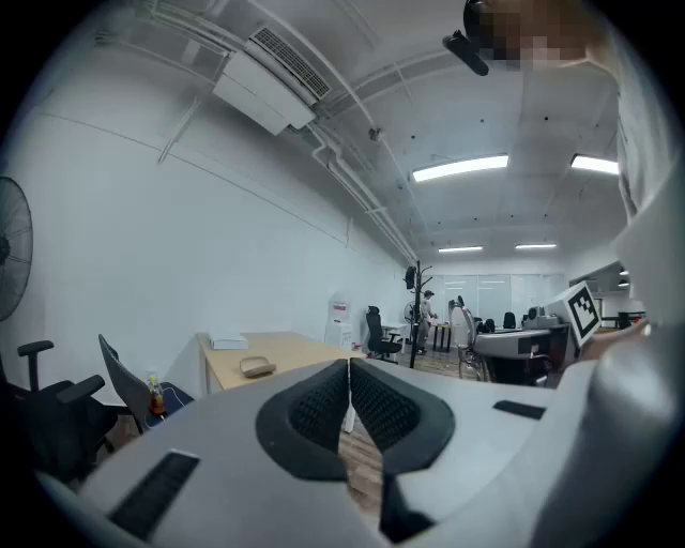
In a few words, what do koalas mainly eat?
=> Eucalyptus leaves
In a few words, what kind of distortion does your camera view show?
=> Wide, fisheye-style distortion
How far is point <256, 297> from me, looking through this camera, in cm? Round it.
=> 152
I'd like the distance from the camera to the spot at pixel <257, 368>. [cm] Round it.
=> 65
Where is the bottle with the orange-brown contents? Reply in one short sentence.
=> It is on the seat of a chair to the left of the wooden desk.
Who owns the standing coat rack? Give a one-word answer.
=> Unknown
